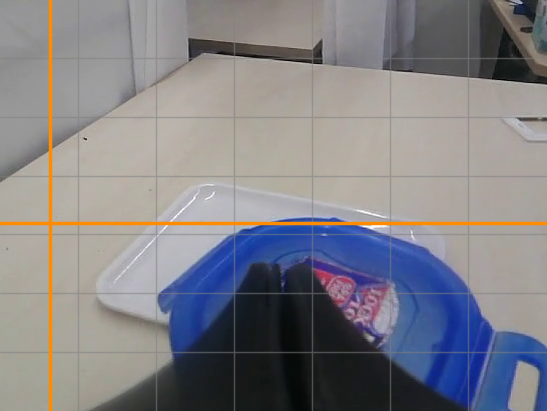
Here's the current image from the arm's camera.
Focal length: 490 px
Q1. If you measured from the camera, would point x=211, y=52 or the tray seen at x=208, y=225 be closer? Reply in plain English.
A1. Of the two, point x=211, y=52 and the tray seen at x=208, y=225, the one nearest the camera is the tray seen at x=208, y=225.

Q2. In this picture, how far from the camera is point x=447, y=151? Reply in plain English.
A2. Looking through the camera, point x=447, y=151 is about 599mm away.

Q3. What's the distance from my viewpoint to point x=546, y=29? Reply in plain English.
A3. The distance from the camera to point x=546, y=29 is 1094mm.

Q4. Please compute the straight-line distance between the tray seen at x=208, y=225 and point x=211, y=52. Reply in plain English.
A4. The vector from the tray seen at x=208, y=225 to point x=211, y=52 has a length of 798mm.

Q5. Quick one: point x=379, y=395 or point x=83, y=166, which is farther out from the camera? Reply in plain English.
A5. Looking at point x=83, y=166 and point x=379, y=395, the one further back is point x=83, y=166.

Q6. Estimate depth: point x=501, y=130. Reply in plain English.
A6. Point x=501, y=130 has a depth from the camera of 652mm.

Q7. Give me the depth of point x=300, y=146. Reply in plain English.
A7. Point x=300, y=146 is at a depth of 609mm.

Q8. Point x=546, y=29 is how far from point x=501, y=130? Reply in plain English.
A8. Point x=546, y=29 lies at a distance from point x=501, y=130 of about 615mm.

